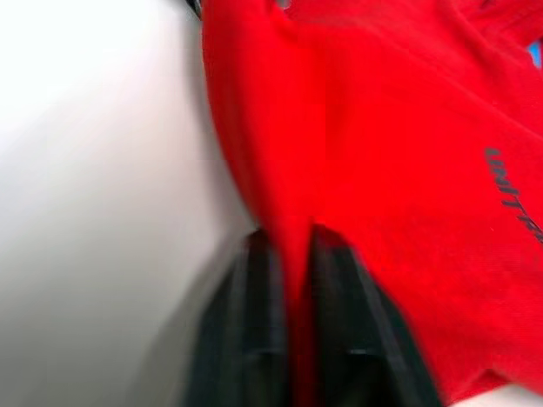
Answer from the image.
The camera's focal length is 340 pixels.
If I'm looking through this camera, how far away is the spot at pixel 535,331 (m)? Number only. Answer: 0.10
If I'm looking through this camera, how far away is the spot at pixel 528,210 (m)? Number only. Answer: 0.13
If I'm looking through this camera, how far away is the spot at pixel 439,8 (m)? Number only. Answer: 0.19
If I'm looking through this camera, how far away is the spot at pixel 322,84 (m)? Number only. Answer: 0.12
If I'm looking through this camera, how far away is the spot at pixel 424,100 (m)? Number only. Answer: 0.14
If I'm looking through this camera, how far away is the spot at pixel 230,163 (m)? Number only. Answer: 0.11
